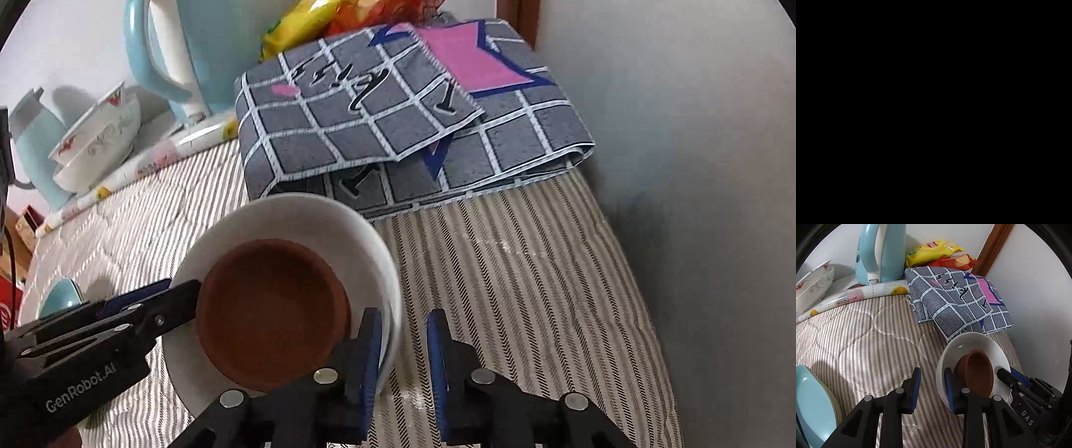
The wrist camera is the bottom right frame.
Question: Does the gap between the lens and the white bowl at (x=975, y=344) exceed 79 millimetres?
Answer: Yes

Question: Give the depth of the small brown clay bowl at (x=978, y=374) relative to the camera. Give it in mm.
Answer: 123 millimetres

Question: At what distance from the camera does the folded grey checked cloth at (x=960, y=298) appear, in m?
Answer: 0.21 metres

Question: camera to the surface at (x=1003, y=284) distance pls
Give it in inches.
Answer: 13 inches

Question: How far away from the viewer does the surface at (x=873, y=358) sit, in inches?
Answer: 6 inches

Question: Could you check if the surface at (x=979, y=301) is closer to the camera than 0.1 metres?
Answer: No

